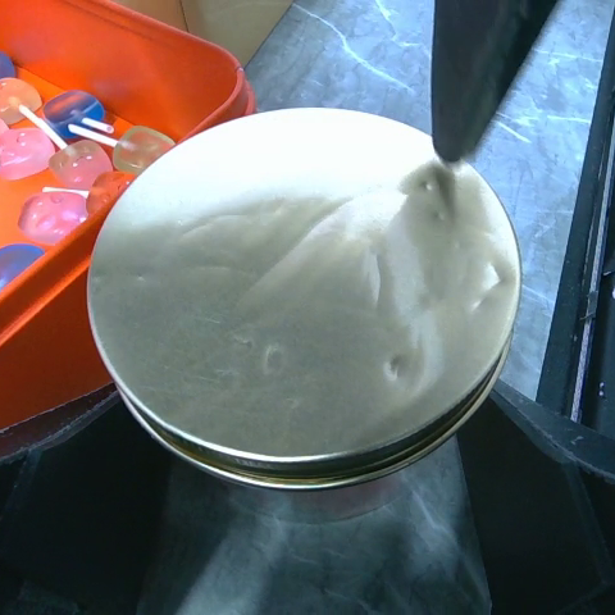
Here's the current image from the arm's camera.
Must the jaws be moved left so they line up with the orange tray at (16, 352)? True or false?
true
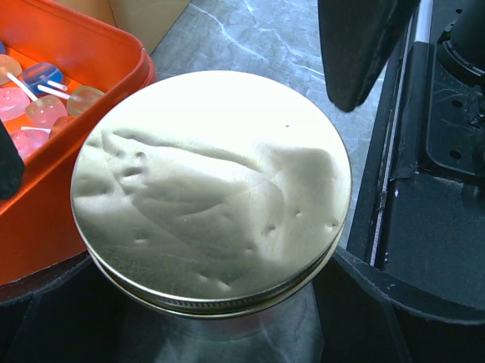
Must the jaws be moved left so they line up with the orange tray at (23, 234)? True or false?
true
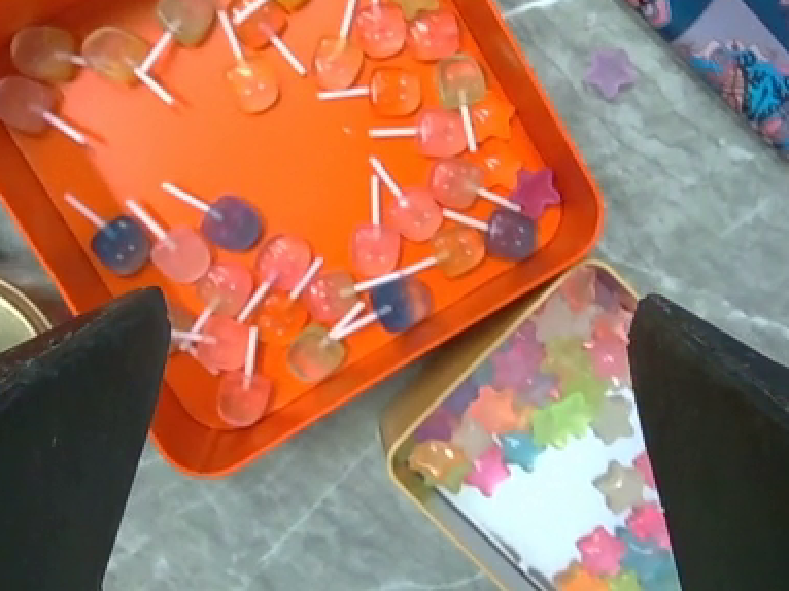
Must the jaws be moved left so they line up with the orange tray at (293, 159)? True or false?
true
